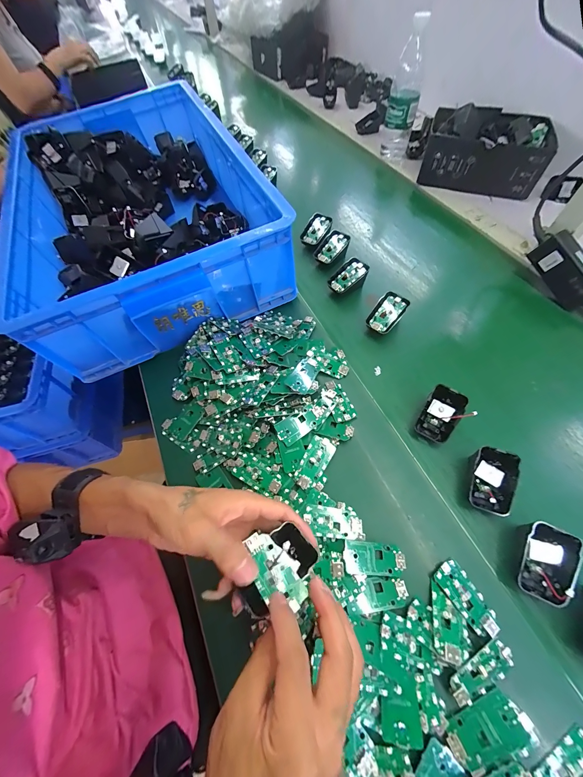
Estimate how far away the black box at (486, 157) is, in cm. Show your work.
Edge pixels: (427, 141), (551, 161)
Physical size ≈ 28.3 cm
Apparent size = √((551 − 427)² + (161 − 141)²) = 126 px
Focal length ≈ 280 px
Depth = focal length × physical size / apparent size = 280 × 28.3 / 126 = 62.9 cm
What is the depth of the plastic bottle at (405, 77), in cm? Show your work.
Edge pixels: (421, 11), (391, 161)
Physical size ≈ 35.1 cm
Apparent size = √((421 − 391)² + (161 − 11)²) = 153 px
Depth = focal length × physical size / apparent size = 280 × 35.1 / 153 = 64.2 cm
